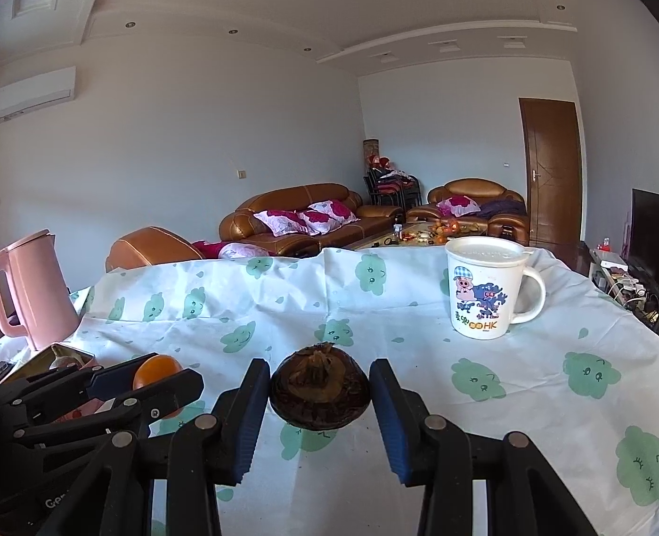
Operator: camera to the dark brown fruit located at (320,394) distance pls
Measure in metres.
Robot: 0.105 m
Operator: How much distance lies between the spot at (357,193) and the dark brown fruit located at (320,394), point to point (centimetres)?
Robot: 427.0 cm
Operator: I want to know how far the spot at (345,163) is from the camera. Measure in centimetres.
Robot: 423.5 cm
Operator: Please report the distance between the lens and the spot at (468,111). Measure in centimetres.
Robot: 344.5 cm
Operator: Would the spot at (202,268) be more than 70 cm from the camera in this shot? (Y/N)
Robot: N
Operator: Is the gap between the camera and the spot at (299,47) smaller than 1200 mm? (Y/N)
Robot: N
